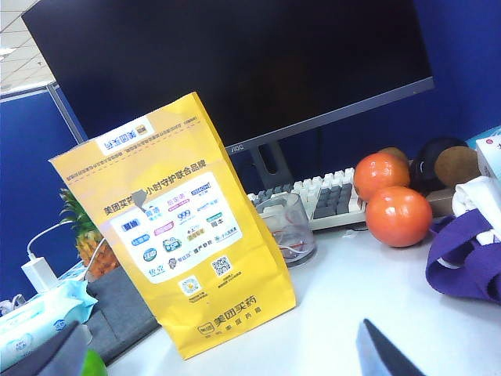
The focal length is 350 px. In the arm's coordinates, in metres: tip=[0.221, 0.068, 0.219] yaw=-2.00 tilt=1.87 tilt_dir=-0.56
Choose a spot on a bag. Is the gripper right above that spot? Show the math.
Bag: at (176, 236)
Spot straight below the gripper: below the image
Error right in the image ≈ -0.104 m
Error up in the image ≈ 0.276 m
Image right, in the arm's axes = (cos(yaw), sin(yaw)) = (cos(-2.00), sin(-2.00)) = (-0.416, -0.909)
Image up, in the arm's axes = (-sin(yaw), cos(yaw)) = (0.909, -0.416)
Move = error right × image right + error up × image up = -0.104 × (-0.416, -0.909) + 0.276 × (0.909, -0.416) = (0.294, -0.020) m
New position = tip + move = (0.221, 0.068) + (0.294, -0.020) = (0.515, 0.048) m
Length of the move = √(0.294² + (-0.020)²) = 0.295 m
Lined up (within 0.02 m)? 0.295 ≥ 0.02, so no
